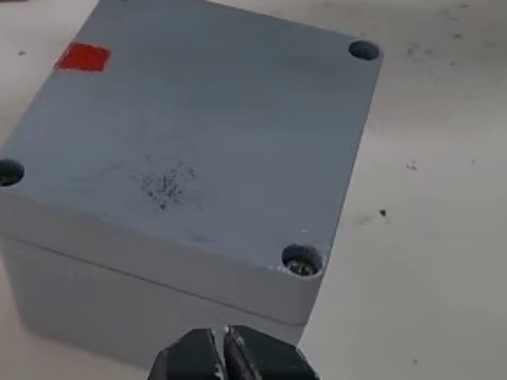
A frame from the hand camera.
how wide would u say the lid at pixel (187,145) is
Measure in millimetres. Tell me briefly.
The physical width of the lid at pixel (187,145) comes out to 69 millimetres.

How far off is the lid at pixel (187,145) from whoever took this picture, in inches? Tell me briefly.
The depth of the lid at pixel (187,145) is 6 inches.

